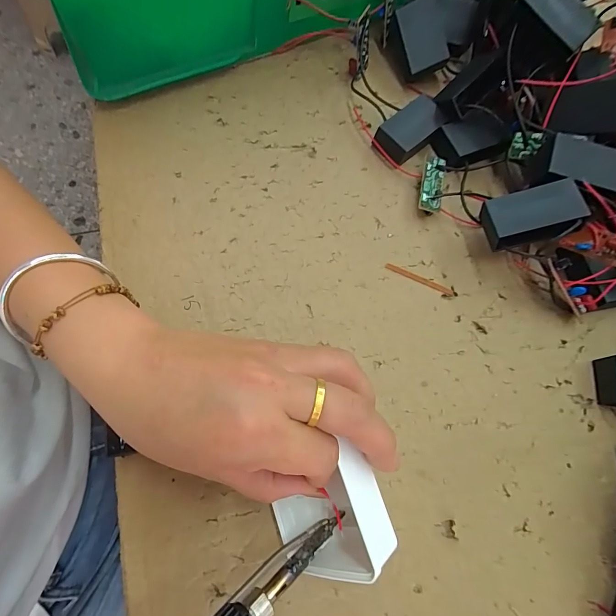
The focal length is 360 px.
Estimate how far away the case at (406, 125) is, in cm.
26.4
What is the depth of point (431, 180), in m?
0.249
